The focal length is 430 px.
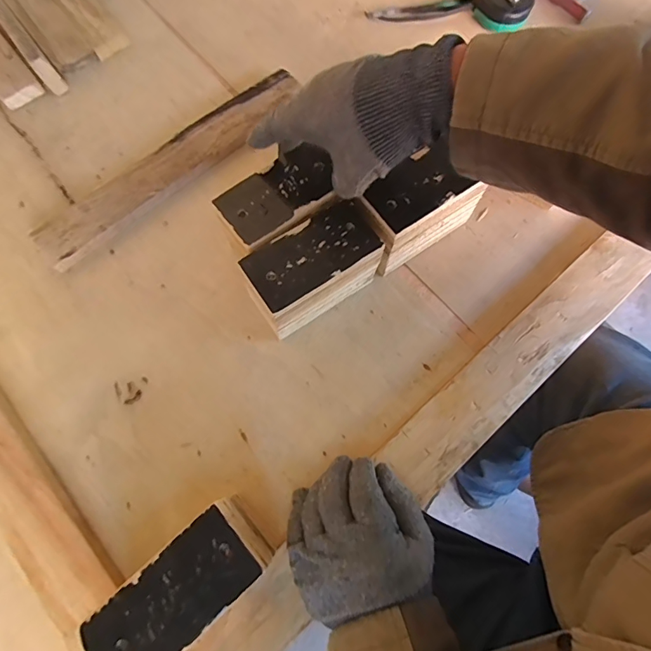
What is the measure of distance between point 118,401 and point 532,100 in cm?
41.8

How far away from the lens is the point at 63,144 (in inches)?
19.91

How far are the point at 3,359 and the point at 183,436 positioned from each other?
19.7 cm

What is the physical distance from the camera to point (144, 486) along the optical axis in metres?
0.389

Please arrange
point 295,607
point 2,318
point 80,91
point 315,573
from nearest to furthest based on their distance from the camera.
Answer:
point 315,573 < point 295,607 < point 2,318 < point 80,91

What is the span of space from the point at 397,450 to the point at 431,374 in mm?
86

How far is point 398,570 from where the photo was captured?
30.7 cm

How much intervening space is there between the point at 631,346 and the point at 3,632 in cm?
71.6

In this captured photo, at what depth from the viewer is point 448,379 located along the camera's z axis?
0.425 m

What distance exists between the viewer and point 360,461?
0.368 metres

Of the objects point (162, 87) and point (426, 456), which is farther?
point (162, 87)

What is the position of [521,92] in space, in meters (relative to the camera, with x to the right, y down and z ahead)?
(0.118, -0.140, 0.258)

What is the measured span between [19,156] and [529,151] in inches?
21.35

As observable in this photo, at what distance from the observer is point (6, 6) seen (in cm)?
53.4

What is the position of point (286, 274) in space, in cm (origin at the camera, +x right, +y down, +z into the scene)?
(-3.3, -4.4, 36.8)

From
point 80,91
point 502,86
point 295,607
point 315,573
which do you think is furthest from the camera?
point 80,91

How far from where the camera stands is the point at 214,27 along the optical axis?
56.4 centimetres

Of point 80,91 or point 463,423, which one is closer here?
point 463,423

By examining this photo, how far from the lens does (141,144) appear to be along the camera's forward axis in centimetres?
50.9

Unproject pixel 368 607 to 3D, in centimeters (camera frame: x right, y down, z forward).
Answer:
(3.1, 20.2, 30.7)

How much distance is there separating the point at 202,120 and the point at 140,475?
1.278 ft

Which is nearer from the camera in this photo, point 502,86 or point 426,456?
point 502,86

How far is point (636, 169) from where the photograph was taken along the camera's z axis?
9.83 inches
